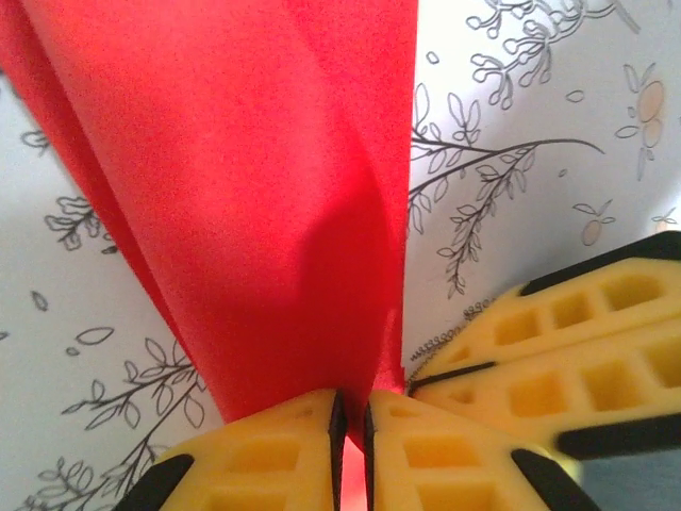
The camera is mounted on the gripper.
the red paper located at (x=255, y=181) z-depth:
7.0 centimeters
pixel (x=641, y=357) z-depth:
7.2 centimeters
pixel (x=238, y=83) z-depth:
6.5 centimeters
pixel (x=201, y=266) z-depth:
7.0 centimeters
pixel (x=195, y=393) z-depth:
7.9 centimeters
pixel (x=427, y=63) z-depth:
8.5 centimeters
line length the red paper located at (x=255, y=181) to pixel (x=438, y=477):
5.3 centimeters
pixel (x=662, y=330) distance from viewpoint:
7.3 centimeters
